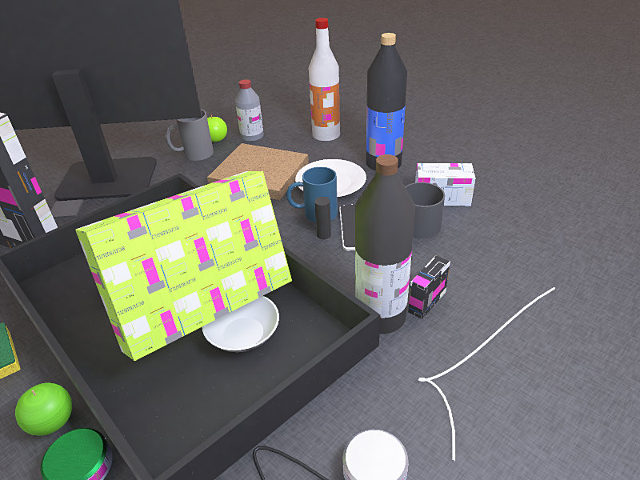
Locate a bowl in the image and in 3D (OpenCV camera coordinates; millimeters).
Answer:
[244,326], at (-130, 149, 911)

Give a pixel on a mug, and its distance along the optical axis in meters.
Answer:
(426,214), 1.046 meters

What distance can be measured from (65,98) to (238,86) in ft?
2.203

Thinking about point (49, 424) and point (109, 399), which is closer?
point (49, 424)

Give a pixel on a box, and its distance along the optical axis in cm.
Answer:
[450, 181], 112.8 cm

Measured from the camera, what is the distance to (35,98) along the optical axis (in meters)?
1.172

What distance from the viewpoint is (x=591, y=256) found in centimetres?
102.1

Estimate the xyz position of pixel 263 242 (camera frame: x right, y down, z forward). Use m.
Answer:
(-0.094, 0.005, 0.886)

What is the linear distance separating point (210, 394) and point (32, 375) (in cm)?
30.0

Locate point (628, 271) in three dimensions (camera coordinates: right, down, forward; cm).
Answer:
(57.2, 5.9, 98.4)

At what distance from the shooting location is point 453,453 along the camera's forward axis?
72.2cm

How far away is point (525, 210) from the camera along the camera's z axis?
1144mm

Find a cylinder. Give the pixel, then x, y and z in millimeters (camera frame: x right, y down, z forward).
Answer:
(322,218), at (6, -44, 1061)

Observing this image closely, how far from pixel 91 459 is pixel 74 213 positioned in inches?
25.93

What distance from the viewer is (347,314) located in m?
0.885

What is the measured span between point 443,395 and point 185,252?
1.452 feet

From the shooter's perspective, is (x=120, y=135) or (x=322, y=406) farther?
(x=120, y=135)

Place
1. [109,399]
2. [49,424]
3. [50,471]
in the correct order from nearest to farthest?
[50,471]
[49,424]
[109,399]

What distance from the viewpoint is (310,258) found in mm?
1051

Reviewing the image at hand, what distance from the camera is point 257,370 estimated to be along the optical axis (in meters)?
0.844

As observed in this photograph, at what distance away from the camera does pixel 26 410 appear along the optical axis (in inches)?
28.96
